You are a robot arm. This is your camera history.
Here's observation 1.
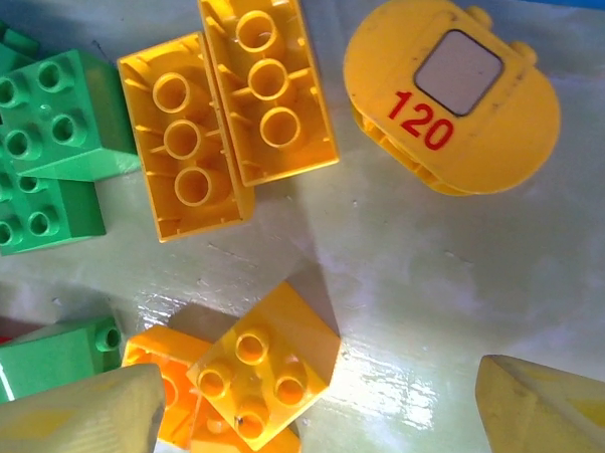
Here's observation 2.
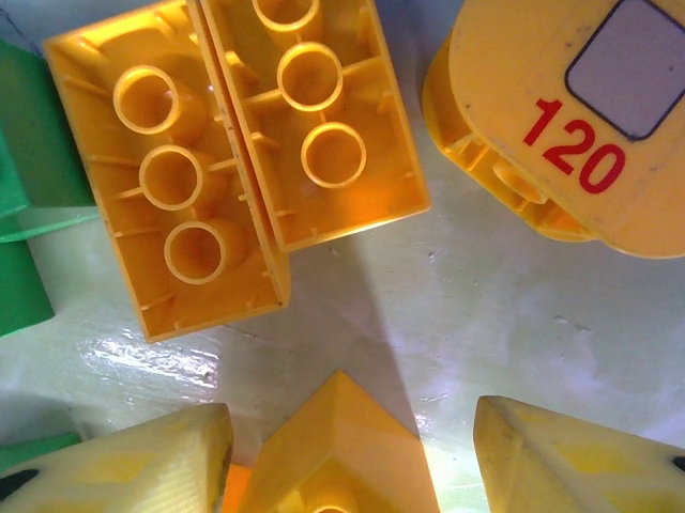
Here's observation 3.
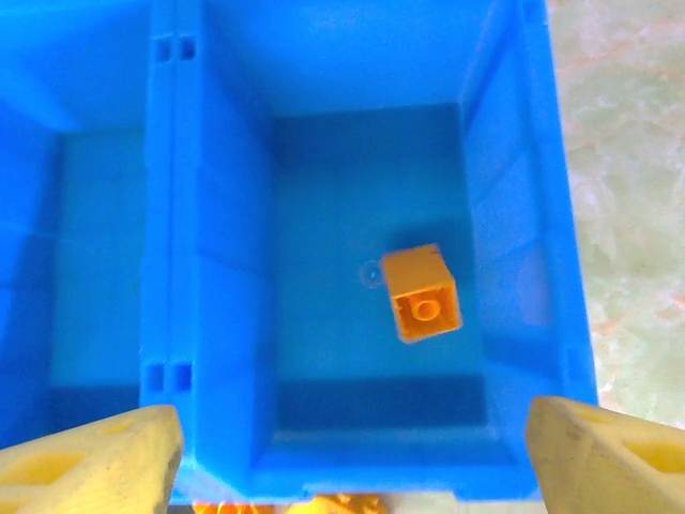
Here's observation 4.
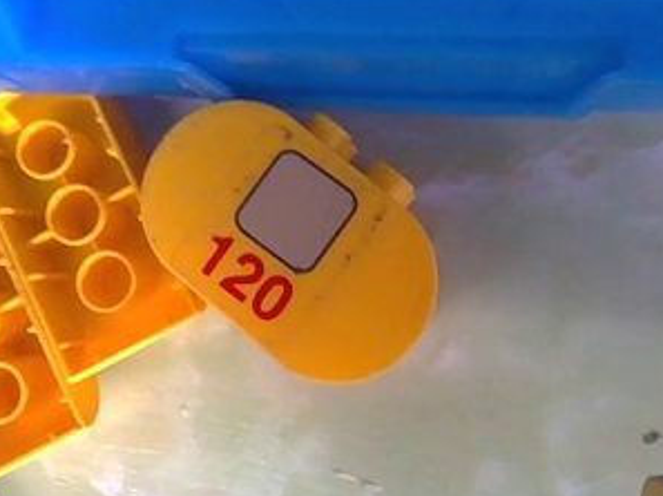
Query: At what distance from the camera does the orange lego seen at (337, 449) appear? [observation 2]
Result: 76 mm
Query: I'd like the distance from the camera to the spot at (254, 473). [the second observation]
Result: 99 mm
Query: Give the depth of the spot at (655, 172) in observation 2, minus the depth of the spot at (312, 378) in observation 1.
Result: -39 mm
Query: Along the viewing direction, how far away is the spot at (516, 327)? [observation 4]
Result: 193 mm
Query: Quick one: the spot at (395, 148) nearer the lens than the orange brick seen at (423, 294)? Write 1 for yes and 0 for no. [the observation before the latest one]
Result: 0
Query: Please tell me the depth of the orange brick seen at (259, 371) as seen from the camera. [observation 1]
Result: 113 mm
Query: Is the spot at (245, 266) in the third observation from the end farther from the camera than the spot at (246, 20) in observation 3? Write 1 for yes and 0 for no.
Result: 0
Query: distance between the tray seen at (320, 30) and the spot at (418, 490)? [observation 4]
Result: 105 mm
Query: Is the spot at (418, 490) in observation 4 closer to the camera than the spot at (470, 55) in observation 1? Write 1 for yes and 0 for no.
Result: 0
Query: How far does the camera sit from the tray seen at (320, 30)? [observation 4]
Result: 144 mm
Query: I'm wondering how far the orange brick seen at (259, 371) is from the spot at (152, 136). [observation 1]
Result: 86 mm
